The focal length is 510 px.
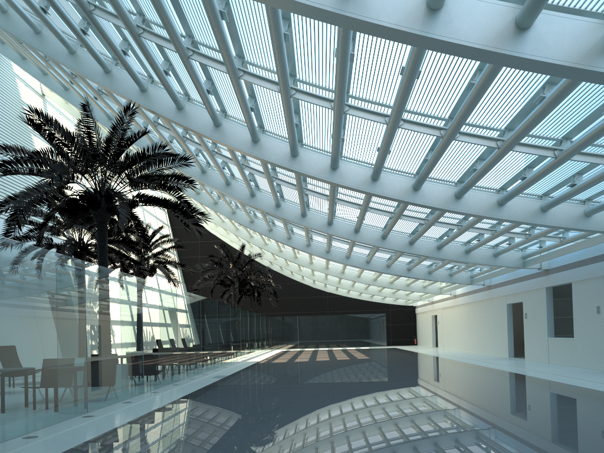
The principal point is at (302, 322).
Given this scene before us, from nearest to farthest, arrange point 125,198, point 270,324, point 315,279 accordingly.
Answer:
point 125,198, point 315,279, point 270,324

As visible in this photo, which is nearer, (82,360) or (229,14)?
(229,14)

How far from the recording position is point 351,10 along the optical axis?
217 inches

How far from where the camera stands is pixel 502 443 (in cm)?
590

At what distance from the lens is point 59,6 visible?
958 cm

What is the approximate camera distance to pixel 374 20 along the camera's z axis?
550 cm

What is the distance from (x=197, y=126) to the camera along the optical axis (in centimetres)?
1181

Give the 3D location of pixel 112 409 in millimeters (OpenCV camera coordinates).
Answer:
(-3405, 1575, 9261)

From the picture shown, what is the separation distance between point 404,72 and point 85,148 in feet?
26.7

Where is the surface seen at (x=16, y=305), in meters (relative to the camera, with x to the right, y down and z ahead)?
(-3.85, -0.22, 6.92)

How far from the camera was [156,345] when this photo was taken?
41.8 ft

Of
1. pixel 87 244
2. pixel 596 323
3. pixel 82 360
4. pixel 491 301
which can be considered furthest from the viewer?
pixel 491 301

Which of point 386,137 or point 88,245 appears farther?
point 88,245

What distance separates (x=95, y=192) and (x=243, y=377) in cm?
685

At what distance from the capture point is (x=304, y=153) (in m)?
11.7

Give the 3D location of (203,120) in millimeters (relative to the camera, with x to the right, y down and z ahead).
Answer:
(-2256, -4644, 11812)

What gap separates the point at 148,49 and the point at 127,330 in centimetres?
544

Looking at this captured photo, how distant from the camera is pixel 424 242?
17602mm

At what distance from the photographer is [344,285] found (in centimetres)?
3591

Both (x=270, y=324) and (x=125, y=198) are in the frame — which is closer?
(x=125, y=198)

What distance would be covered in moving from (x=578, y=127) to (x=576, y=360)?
9.61m

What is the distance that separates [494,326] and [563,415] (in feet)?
53.4

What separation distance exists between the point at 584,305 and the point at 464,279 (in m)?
8.58
